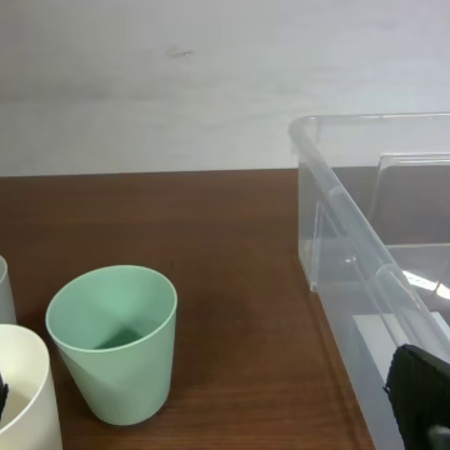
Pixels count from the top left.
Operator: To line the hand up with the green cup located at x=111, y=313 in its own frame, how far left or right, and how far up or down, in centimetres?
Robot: 6.2 cm left; 11.1 cm down
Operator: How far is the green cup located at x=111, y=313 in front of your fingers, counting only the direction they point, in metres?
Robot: 0.162 m
